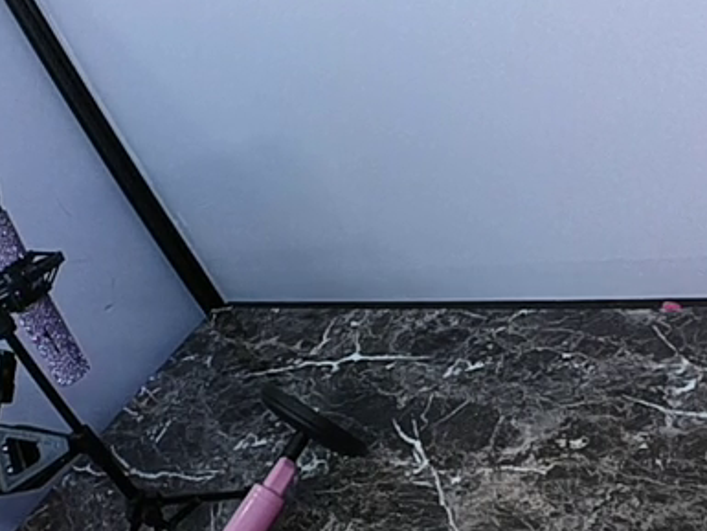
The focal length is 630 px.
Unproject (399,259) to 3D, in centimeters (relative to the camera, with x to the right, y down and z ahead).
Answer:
(5.6, -0.7, 76.7)

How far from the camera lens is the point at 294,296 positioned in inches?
36.81

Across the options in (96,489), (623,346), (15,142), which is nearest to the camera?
(623,346)

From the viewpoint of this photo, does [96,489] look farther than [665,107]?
Yes

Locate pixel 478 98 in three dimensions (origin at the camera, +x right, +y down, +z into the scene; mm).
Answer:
(118, -157, 573)

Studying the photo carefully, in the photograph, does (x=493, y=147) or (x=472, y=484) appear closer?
(x=472, y=484)

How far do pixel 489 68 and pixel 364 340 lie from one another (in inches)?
14.01

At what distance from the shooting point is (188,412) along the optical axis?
0.791 metres

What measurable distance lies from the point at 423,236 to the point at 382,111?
15.8cm

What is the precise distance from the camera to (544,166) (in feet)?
1.913

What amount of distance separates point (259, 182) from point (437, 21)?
1.164ft

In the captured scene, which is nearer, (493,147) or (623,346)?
(623,346)

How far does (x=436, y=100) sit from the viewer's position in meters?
0.600

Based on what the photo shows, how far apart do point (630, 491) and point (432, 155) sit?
380mm

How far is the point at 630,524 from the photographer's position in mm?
404

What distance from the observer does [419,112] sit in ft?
2.030

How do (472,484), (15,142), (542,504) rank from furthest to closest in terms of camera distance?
(15,142) > (472,484) > (542,504)

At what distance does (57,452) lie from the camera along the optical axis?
522 mm

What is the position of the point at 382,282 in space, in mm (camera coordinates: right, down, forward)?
(38, 21, 806)

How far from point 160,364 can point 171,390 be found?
0.503 ft

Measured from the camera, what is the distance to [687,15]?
42.3cm

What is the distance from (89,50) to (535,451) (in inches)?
30.65

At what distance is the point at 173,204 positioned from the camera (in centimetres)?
95.2
